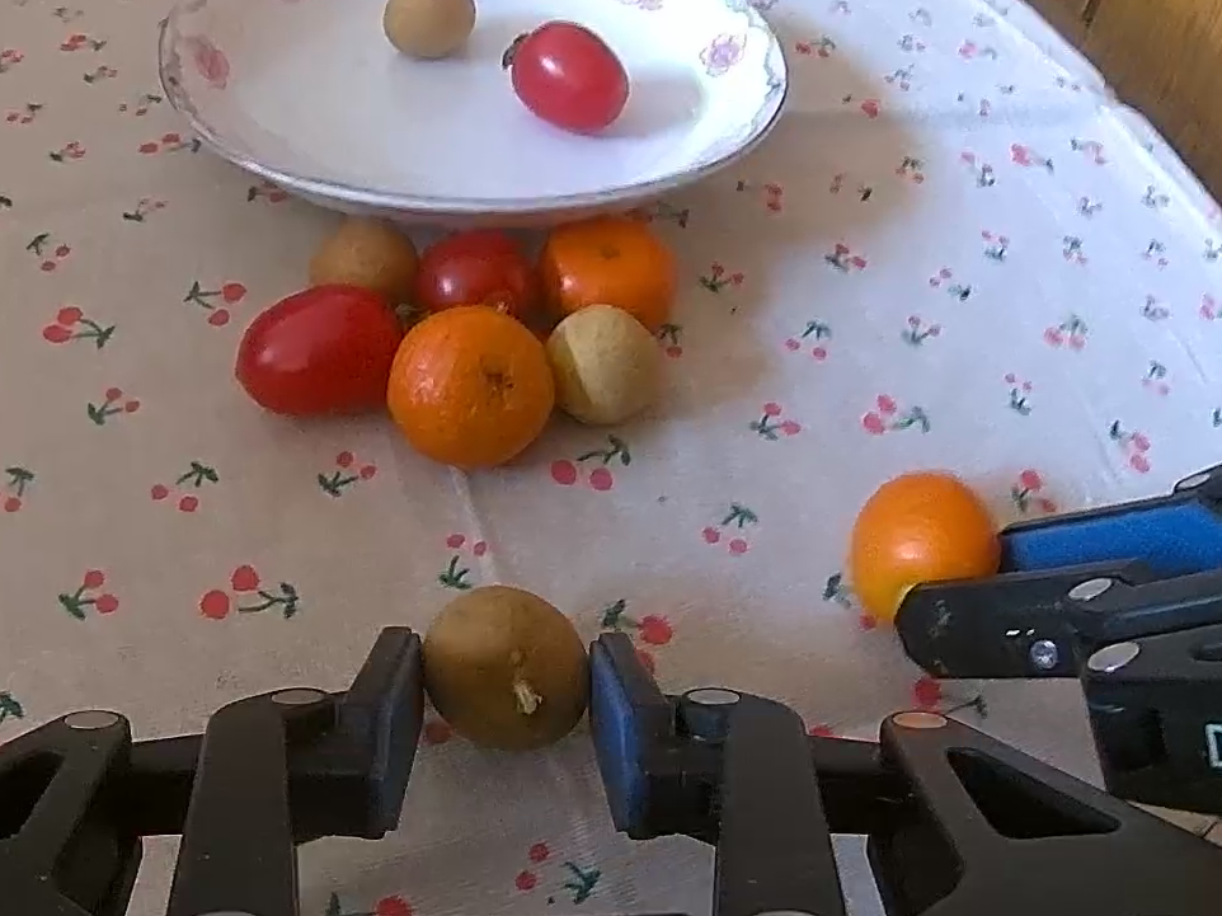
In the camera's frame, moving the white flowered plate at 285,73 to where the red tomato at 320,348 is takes 30 millimetres to the right, 95 millimetres down and 80 millimetres back.
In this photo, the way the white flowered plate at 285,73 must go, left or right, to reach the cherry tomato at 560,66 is right.
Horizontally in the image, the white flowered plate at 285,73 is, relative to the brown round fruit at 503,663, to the left.
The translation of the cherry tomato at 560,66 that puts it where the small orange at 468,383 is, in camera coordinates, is 23 millimetres to the left, 94 millimetres down and 67 millimetres back.
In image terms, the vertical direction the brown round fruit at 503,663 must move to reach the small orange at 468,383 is up.
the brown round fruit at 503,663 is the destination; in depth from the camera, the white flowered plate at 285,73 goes closer
